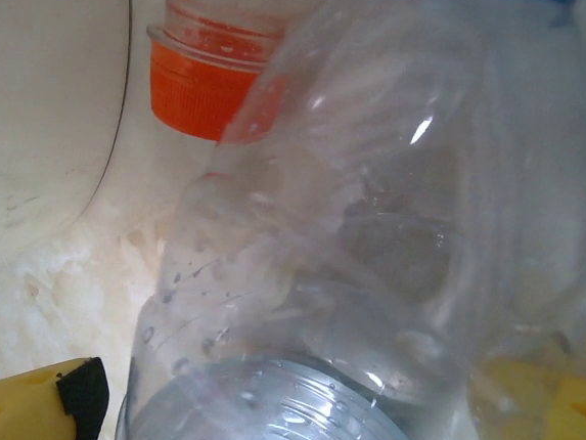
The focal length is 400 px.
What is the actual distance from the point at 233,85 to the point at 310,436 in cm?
8.0

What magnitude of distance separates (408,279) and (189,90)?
67 millimetres

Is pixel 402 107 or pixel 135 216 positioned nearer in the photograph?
pixel 402 107

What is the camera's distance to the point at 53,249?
0.605 ft

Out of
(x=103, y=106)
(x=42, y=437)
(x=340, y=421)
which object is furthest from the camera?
(x=103, y=106)

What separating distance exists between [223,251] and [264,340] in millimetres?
32

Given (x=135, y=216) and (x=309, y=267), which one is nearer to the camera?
(x=309, y=267)

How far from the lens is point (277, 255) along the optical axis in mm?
110

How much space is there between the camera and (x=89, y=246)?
169 mm

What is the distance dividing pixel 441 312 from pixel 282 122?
2.48 inches

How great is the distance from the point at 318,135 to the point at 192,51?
0.04m

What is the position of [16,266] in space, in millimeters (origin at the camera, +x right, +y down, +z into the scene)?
(-146, 25, 207)

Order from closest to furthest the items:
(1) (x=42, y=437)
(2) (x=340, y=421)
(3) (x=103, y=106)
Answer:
(1) (x=42, y=437) → (2) (x=340, y=421) → (3) (x=103, y=106)

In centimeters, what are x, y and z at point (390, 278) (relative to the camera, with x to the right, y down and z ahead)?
(2.4, 1.5, 10.0)

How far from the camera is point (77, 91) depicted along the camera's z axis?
0.12 m

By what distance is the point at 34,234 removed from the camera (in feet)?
0.51

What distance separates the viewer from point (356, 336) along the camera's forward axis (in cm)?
9.7

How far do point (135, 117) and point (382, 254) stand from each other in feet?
0.31

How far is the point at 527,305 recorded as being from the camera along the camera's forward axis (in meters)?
0.09

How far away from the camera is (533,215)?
84 millimetres

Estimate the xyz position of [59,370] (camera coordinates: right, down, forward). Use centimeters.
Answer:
(-4.8, 3.1, 8.1)

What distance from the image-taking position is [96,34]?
4.70 inches

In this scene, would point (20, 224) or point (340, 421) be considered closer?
point (340, 421)
